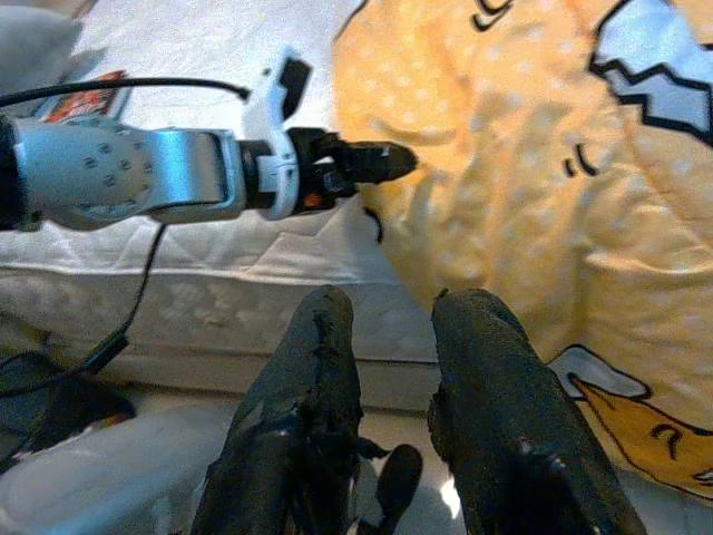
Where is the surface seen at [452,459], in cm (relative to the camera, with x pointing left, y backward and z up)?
(-1.6, -7.5, -3.2)

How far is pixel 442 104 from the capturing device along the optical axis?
0.364 metres

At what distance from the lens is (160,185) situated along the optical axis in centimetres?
25.9

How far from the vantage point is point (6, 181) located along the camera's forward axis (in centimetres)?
21.3

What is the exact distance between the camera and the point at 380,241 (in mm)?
395

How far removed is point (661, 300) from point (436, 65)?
0.249 metres

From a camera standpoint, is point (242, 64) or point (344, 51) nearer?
point (344, 51)

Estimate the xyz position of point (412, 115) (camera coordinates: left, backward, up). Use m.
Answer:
(-0.046, -0.379, 0.125)

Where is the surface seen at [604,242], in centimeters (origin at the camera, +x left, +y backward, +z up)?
(-16.9, -30.9, 1.5)

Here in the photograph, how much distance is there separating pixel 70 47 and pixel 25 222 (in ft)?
2.335

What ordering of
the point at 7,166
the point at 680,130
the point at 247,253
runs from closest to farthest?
the point at 7,166
the point at 680,130
the point at 247,253

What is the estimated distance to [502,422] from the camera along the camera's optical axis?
0.199 feet

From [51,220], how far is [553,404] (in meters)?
0.262

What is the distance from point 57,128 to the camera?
231 mm

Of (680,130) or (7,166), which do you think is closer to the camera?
(7,166)

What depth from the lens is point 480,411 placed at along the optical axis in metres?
0.066

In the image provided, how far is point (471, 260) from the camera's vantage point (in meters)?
0.365

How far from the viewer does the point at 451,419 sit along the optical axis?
0.252 ft

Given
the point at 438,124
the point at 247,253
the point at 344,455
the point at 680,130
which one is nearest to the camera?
the point at 344,455

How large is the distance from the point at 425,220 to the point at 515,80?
0.119 m

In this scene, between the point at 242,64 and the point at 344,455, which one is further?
the point at 242,64

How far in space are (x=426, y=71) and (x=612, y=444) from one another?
40.8cm

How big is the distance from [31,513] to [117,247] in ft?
1.214
